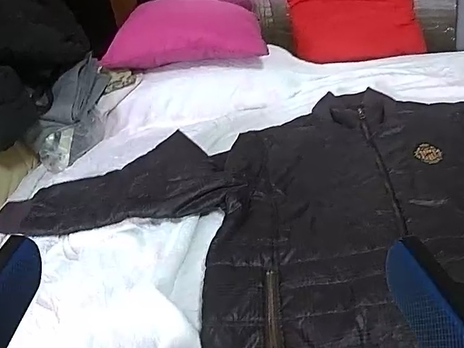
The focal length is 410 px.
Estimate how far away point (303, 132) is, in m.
0.73
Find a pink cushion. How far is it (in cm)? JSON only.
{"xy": [185, 34], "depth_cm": 95.5}
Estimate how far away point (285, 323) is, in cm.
40.9
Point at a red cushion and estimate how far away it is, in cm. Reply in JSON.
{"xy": [352, 4], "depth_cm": 115.5}
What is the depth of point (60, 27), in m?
0.94
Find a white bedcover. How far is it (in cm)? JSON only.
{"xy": [107, 282], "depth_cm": 53.0}
